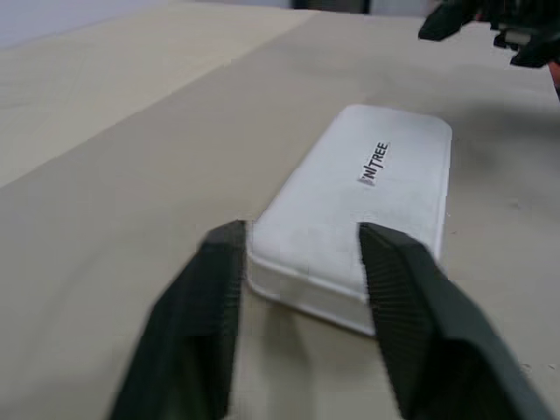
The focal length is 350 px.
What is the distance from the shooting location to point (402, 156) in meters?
0.214

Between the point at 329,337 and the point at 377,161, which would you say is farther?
the point at 377,161

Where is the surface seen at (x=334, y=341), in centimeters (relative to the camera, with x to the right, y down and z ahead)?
(2.3, 5.4, 14.3)

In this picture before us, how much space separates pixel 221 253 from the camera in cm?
7.8

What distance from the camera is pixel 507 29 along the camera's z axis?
23.8cm

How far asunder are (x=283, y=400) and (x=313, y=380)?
14 millimetres

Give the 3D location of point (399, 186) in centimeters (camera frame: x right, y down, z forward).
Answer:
(6.5, -1.3, 18.7)

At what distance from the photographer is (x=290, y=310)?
15.4 cm

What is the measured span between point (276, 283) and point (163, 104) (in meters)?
0.270

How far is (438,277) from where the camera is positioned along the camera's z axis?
68 millimetres

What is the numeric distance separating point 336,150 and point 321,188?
0.143 ft

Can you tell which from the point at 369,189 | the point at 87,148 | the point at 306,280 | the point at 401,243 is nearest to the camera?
the point at 401,243

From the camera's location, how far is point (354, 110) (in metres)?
0.267

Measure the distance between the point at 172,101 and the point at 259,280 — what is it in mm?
268

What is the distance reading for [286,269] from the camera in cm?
14.2

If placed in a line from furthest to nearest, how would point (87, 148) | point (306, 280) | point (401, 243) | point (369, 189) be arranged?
1. point (87, 148)
2. point (369, 189)
3. point (306, 280)
4. point (401, 243)

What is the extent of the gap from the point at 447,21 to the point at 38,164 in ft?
1.044

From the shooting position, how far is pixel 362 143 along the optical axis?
224mm

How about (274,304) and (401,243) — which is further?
(274,304)

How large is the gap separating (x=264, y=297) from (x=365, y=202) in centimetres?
6.9

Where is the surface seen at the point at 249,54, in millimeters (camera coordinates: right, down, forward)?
(-42, -217, 474)

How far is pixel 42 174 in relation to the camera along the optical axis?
0.833 ft

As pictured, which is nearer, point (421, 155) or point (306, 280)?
point (306, 280)
